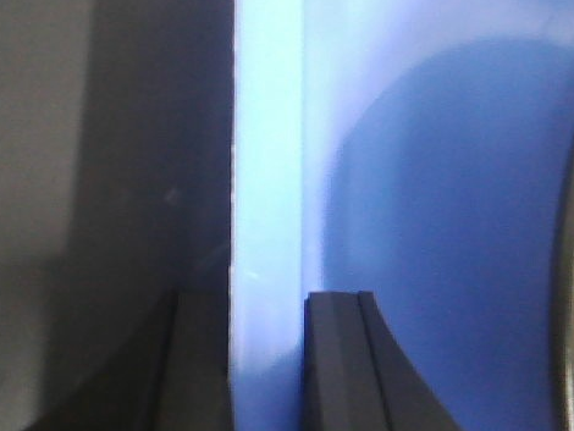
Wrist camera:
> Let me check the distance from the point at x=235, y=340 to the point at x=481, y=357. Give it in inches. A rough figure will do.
5
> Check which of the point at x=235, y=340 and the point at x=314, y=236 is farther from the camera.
point at x=314, y=236
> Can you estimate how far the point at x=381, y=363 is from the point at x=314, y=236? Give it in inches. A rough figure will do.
4
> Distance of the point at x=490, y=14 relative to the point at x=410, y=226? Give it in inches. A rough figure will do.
3
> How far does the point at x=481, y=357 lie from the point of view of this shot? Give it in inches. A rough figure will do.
8
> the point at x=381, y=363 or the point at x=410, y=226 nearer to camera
point at x=381, y=363
